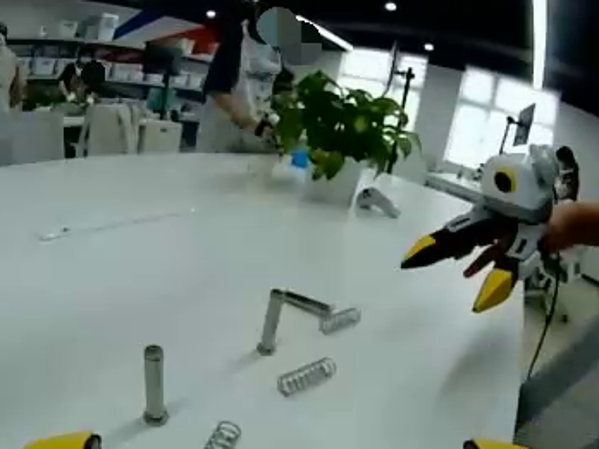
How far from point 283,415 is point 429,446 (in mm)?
113

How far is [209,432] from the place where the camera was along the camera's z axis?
0.200 meters

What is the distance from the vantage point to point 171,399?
219 mm

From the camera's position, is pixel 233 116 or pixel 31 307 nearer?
pixel 31 307

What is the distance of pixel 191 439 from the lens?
19.1 centimetres

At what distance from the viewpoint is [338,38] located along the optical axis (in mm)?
5212

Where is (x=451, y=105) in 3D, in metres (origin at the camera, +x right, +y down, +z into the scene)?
(2.148, -1.745, 4.695)

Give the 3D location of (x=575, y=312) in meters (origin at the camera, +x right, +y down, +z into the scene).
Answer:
(2.865, 0.788, 2.887)

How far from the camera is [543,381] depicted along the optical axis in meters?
0.297

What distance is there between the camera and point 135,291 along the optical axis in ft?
1.125

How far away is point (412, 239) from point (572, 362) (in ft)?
1.636

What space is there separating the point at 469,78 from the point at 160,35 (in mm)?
4459

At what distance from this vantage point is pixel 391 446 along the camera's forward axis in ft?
0.706

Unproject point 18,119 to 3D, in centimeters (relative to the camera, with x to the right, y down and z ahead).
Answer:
(-88.5, -37.4, 87.6)

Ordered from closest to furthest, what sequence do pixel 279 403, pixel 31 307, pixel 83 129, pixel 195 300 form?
pixel 279 403 → pixel 31 307 → pixel 195 300 → pixel 83 129

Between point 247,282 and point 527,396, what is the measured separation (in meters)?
0.349

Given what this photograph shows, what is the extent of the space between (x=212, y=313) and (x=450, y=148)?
5.102 meters

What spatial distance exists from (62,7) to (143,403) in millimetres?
5425

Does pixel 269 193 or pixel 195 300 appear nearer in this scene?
pixel 195 300

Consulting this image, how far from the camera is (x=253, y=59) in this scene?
1420 mm

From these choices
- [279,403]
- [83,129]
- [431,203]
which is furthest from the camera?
[83,129]

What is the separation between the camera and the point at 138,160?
104.4cm
